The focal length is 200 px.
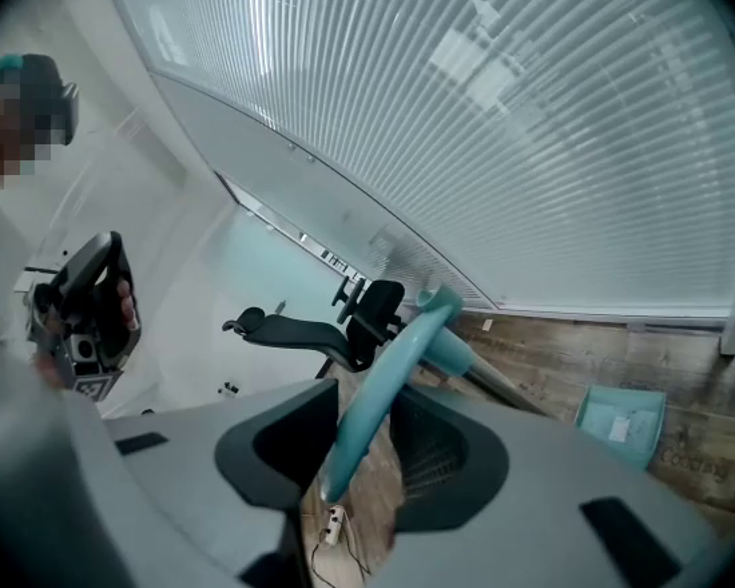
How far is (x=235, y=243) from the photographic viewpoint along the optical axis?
2324mm

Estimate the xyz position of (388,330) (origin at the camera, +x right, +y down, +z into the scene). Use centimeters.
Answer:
(10.7, 19.2, 103.7)

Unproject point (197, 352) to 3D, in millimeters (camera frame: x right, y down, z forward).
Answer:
(-2235, 789, 2158)

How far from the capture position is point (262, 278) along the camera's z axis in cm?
239.2

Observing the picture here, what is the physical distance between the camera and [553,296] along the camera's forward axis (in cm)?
56.7

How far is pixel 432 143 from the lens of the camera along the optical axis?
398 millimetres

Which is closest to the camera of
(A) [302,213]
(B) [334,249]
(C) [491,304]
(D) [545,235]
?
(D) [545,235]

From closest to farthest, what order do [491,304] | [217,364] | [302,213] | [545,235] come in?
[545,235], [491,304], [302,213], [217,364]

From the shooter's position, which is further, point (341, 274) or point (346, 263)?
point (341, 274)

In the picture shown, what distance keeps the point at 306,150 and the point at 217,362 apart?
274.9cm

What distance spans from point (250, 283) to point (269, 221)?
0.862 m

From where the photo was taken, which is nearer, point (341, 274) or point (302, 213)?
point (302, 213)

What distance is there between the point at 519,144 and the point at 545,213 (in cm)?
18.4

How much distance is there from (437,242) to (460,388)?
0.649 meters

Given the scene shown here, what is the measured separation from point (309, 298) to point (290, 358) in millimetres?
812

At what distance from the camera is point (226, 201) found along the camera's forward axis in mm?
2305

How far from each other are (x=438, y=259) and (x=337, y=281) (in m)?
1.886

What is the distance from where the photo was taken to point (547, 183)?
306 mm

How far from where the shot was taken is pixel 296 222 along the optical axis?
5.032ft

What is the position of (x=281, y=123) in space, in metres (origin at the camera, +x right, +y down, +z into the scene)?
(-0.325, -0.631, 0.574)

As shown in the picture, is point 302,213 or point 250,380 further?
point 250,380

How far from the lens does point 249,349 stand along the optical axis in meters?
2.330

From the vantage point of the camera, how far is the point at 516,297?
72.9 centimetres
